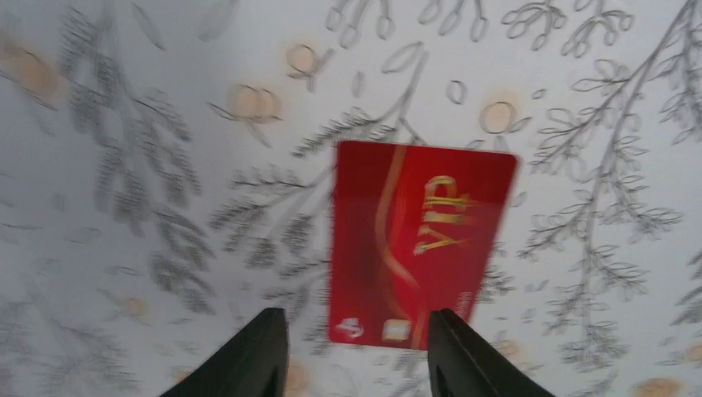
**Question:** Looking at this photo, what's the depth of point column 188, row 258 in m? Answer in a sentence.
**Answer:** The camera is 0.128 metres from point column 188, row 258.

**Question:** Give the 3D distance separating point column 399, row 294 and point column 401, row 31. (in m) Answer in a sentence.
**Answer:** They're about 0.087 metres apart.

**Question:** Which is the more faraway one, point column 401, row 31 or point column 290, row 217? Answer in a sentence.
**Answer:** Point column 290, row 217 lies farther out.

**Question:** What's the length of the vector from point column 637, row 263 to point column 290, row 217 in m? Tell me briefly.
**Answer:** Around 0.117 metres.

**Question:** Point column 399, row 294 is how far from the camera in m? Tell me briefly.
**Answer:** Roughly 0.131 metres.

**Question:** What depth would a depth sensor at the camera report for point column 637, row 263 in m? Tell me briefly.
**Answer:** Somewhere near 0.119 metres.

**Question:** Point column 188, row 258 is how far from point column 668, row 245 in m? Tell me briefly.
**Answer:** Estimated: 0.162 metres.

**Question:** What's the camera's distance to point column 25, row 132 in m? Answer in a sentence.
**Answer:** It's 0.107 metres away.

